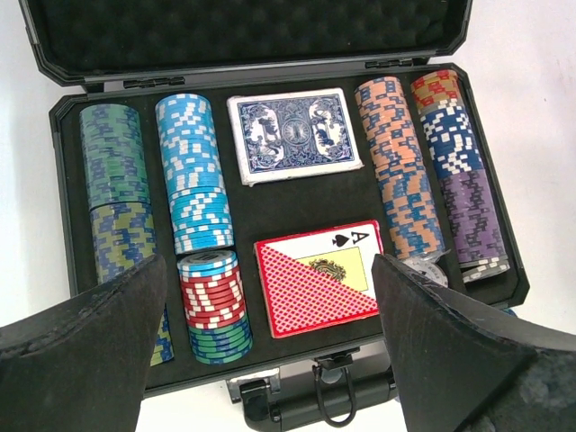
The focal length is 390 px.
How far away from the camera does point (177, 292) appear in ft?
0.83

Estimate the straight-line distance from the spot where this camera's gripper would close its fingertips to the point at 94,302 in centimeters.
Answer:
6.9

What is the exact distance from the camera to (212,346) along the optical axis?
0.24m

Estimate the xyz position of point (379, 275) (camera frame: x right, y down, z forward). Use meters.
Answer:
(0.033, 0.022, 0.142)

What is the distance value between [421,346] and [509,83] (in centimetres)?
40.9

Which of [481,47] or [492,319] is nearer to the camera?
[492,319]

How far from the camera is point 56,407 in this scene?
0.07 m

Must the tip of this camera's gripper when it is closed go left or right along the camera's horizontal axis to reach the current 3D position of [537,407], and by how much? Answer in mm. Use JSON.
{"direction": "right", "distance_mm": 45}

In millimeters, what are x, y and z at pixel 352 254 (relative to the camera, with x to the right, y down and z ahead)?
(45, 27, 275)

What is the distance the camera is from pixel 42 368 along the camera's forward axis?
6.7cm

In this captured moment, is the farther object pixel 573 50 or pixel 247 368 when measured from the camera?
pixel 573 50

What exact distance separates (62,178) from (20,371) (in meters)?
0.22

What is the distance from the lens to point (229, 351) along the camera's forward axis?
23.9cm

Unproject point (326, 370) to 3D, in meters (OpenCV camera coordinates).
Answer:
(0.028, 0.115, 0.288)

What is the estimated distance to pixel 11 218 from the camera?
28.5 cm

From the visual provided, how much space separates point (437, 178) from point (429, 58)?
4.54 inches

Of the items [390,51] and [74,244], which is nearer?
[74,244]

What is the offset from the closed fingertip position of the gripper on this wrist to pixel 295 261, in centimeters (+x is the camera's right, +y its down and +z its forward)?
(1.2, 1.3, 11.6)

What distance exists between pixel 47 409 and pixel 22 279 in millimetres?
261

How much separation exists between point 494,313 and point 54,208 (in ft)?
1.01

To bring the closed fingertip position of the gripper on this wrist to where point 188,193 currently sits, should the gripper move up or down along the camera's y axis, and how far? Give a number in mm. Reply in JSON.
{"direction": "up", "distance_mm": 33}

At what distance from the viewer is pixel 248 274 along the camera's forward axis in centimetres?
26.4

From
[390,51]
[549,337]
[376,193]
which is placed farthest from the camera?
[390,51]

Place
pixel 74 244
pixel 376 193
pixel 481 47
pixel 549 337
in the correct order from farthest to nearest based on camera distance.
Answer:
pixel 481 47 > pixel 376 193 > pixel 74 244 > pixel 549 337

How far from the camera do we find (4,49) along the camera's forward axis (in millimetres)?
307

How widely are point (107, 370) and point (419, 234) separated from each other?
234 millimetres

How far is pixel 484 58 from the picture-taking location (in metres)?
0.41
